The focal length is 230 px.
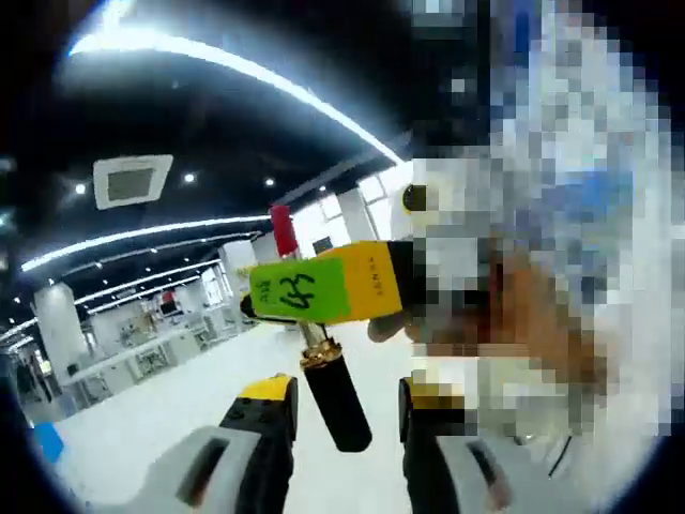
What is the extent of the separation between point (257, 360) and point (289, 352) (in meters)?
0.125

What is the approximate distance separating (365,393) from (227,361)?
0.658 m

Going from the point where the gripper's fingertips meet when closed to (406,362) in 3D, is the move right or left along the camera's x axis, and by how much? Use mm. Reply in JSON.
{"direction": "right", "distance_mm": 121}

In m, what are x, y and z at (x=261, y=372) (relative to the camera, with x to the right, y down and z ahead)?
(-0.250, 0.299, 0.578)

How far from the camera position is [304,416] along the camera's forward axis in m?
0.333

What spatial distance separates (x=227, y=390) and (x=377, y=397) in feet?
1.404

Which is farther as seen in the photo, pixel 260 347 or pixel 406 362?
pixel 260 347

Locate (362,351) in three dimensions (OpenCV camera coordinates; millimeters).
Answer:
(37, 206, 540)

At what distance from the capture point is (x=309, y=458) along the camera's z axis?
0.731 ft

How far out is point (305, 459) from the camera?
222 mm

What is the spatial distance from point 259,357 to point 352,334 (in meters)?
0.348

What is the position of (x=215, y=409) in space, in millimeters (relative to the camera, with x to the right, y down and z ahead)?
(-314, 333, 393)

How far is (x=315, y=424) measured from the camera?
302 millimetres

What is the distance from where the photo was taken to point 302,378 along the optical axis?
1.580ft

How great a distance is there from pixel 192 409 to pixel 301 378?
32.6 centimetres

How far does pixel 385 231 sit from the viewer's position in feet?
17.601

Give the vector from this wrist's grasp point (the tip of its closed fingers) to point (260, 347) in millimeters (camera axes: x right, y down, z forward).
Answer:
(-348, 264, 704)

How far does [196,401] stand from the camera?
0.445 m

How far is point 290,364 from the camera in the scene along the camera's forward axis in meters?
0.587

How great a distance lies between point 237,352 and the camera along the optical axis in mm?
842

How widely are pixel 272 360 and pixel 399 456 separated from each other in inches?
21.84
